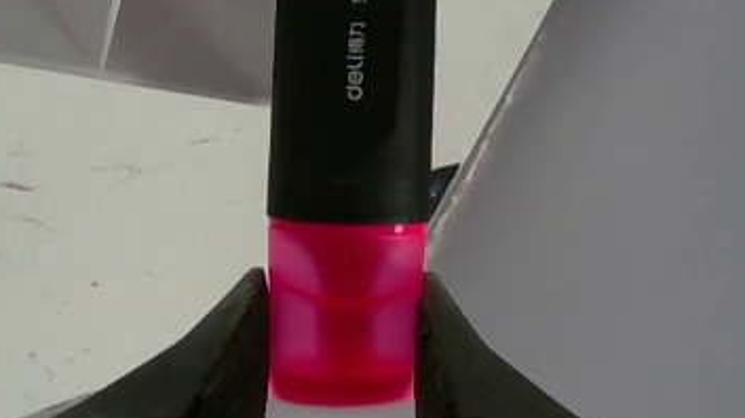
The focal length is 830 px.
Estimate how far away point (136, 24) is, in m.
0.17
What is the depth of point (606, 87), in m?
0.49
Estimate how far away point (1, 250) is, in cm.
33.1
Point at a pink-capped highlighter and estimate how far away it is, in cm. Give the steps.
Position in the image: (351, 110)
Edges: (273, 80), (431, 87)
Size in the image = √((431 − 273)² + (87 − 80)²) = 158 px
Actual size ≈ 2.6 cm
Depth = focal length × actual size ÷ size in the image = 830 × 2.6 ÷ 158 = 13.7 cm
